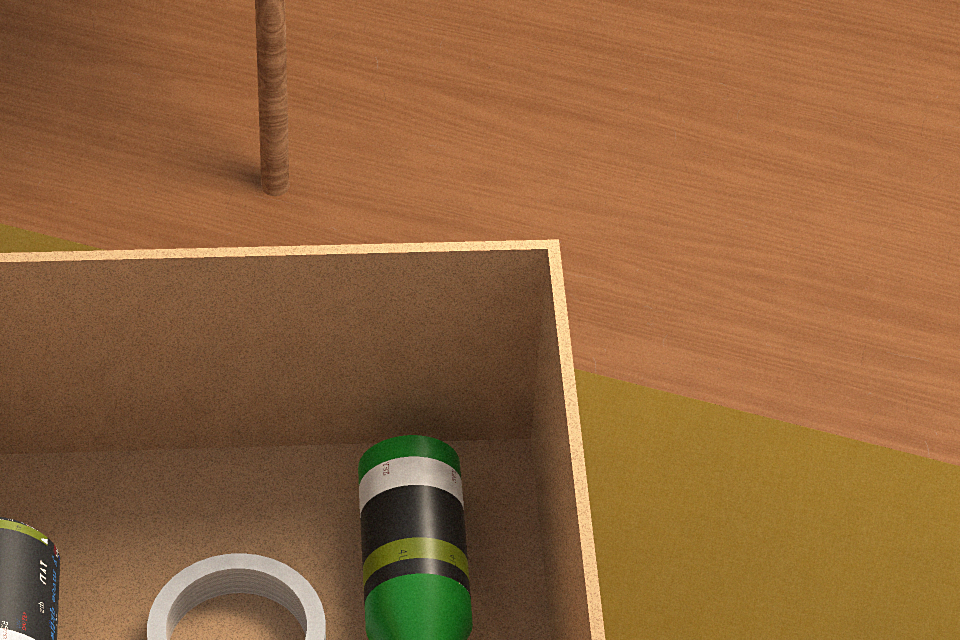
Prompt: Is the spot at (x=764, y=170) at a shallower depth than the spot at (x=374, y=396)?
Response: No.

Prompt: how far is it the spot at (x=221, y=380) to the spot at (x=679, y=81)
(Unit: m) A rough figure will do. Answer in a sentence.
Response: The actual distance between the spot at (x=221, y=380) and the spot at (x=679, y=81) is close to 1.4 m.

Prompt: When you look at this picture and think about how far things are from the camera, which would you say is nearer, the spot at (x=679, y=81) or the spot at (x=196, y=522)? Answer in a sentence.
Response: Comparing how far the spot at (x=679, y=81) and the spot at (x=196, y=522) are from the camera, the nearer is the spot at (x=196, y=522).

Prompt: Could you work out the distance between the spot at (x=374, y=396) and the spot at (x=582, y=227) (m)? A rough figure will do. Answer in a sentence.
Response: The estimated distance from the spot at (x=582, y=227) to the spot at (x=374, y=396) is 1.1 m.

Prompt: What depth would a depth sensor at the camera report for the spot at (x=582, y=227) (m)? A rough figure will do. Use a full sentence.
Response: The camera's distance to the spot at (x=582, y=227) comes out to 2.6 m.

Prompt: Distance, the spot at (x=764, y=170) to the spot at (x=290, y=238) (m)? A rough figure will do. Answer in a sentence.
Response: Taking depth into account, the spot at (x=764, y=170) and the spot at (x=290, y=238) are 0.5 m apart.

Prompt: How far from the camera would you say the spot at (x=221, y=380) is (m)? A rough figure will do. Answer in a sentence.
Response: The distance from the camera to the spot at (x=221, y=380) is 1.5 m.

